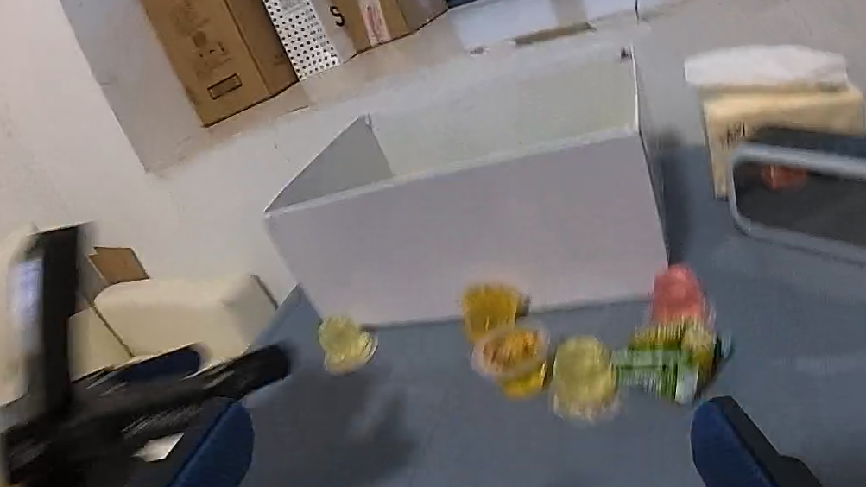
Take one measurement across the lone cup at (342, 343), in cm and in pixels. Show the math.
Physical span ≈ 4.2 cm
Endpoints: (321, 349), (374, 336)
Apparent span = sqrt((374 - 321)^2 + (349 - 336)^2) = 55 px
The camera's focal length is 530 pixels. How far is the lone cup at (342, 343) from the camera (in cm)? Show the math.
Depth = focal length * physical span / apparent span = 530 * 4.2 / 55 = 40.5 cm
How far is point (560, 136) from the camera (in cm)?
49.2
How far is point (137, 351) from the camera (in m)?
1.182
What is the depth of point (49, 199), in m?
1.111
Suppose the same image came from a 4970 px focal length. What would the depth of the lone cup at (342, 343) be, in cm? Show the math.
Depth = focal length * physical span / apparent span = 4970 * 4.2 / 55 = 379.5 cm
